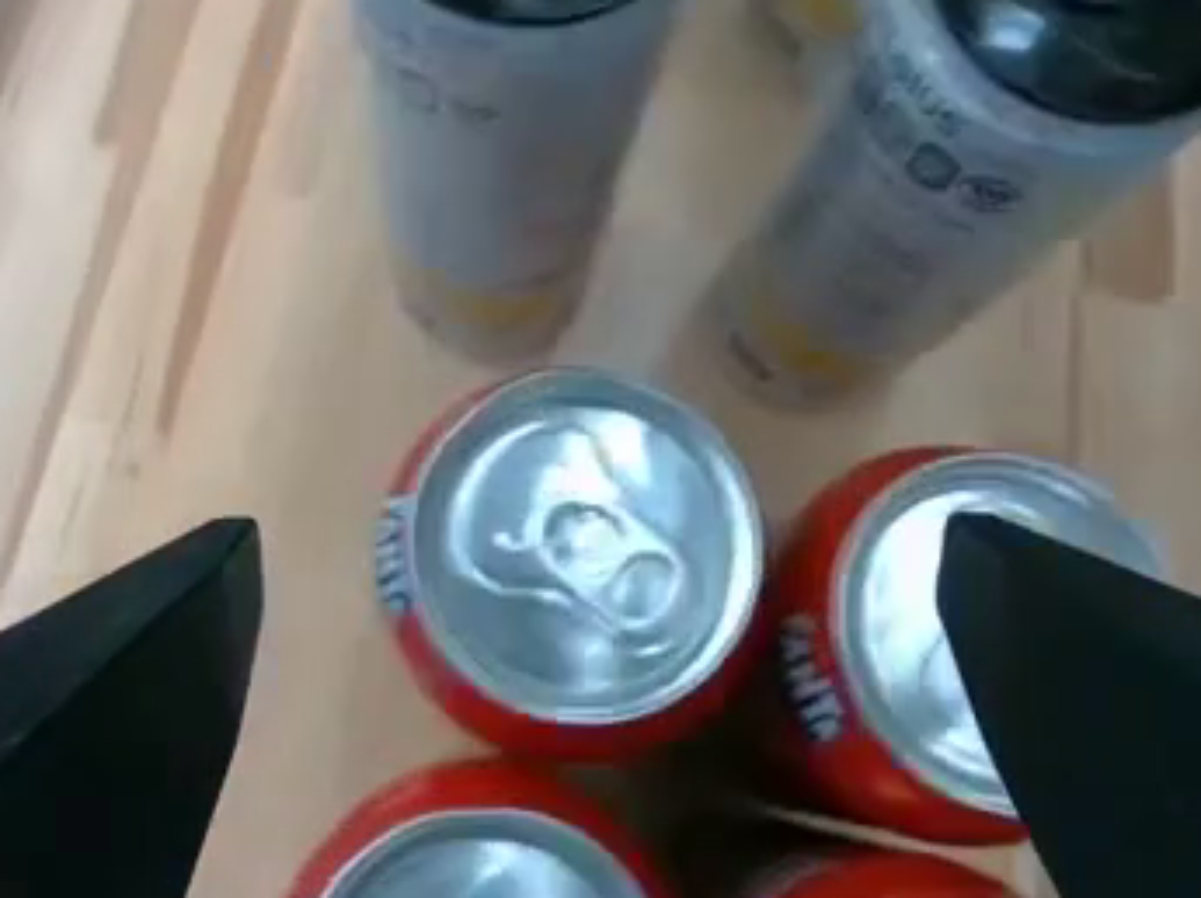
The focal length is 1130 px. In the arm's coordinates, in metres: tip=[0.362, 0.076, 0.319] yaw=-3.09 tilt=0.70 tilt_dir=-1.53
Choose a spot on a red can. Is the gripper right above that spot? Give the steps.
Red can: pixel (482, 885)
Going straight down, the gripper lands at: (575, 646)
Offset right in the picture: about -0.014 m
Offset up in the picture: about -0.032 m
Picture right, in the arm's axes = (cos(yaw), sin(yaw)) = (cos(-3.09), sin(-3.09)) = (-0.999, -0.052)
Picture up, in the arm's axes = (-sin(yaw), cos(yaw)) = (0.052, -0.999)
Move = offset right * picture right + offset up * picture up = -0.014 * (-0.999, -0.052) + (-0.032) * (0.052, -0.999) = (0.012, 0.033) m
Target = tip + move = (0.362, 0.076) + (0.012, 0.033) = (0.374, 0.109) m
Length of the move = sqrt(0.012^2 + 0.033^2) = 0.035 m
Lined up (within 0.02 m)? 0.035 >= 0.02, so no
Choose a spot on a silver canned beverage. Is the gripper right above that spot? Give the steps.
Silver canned beverage: pixel (1063, 36)
Going straight down, the gripper lands at: (575, 646)
Offset right in the picture: about 0.071 m
Offset up in the picture: about 0.084 m
Picture right, in the arm's axes = (cos(yaw), sin(yaw)) = (cos(-3.09), sin(-3.09)) = (-0.999, -0.052)
Picture up, in the arm's axes = (-sin(yaw), cos(yaw)) = (0.052, -0.999)
Move = offset right * picture right + offset up * picture up = 0.071 * (-0.999, -0.052) + 0.084 * (0.052, -0.999) = (-0.067, -0.088) m
Target = tip + move = (0.362, 0.076) + (-0.067, -0.088) = (0.295, -0.012) m
Length of the move = sqrt((-0.067)^2 + (-0.088)^2) = 0.111 m
Lined up (within 0.02 m)? 0.111 >= 0.02, so no
